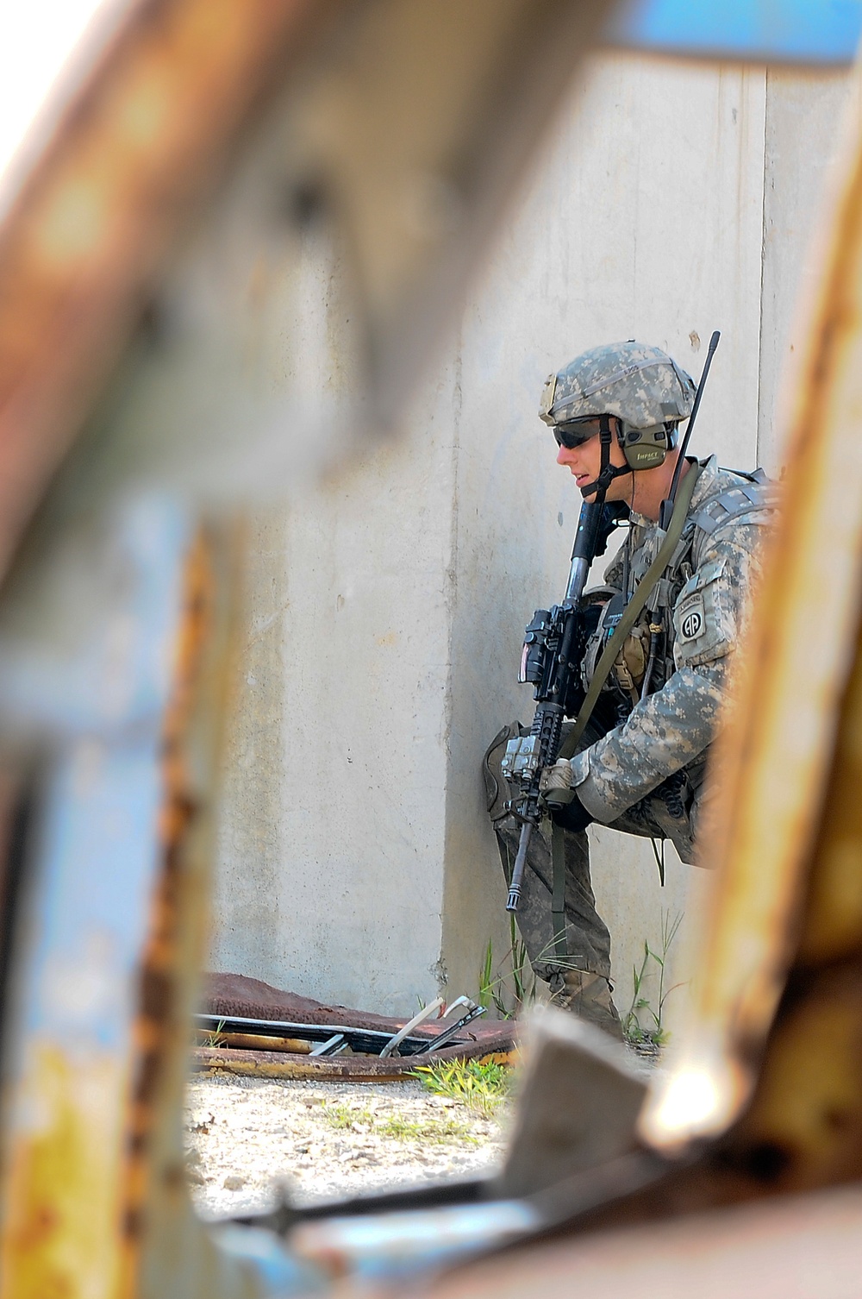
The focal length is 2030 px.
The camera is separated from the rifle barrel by 3.71m.
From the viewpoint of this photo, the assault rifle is 3.78m away.
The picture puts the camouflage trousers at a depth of 3.87m.
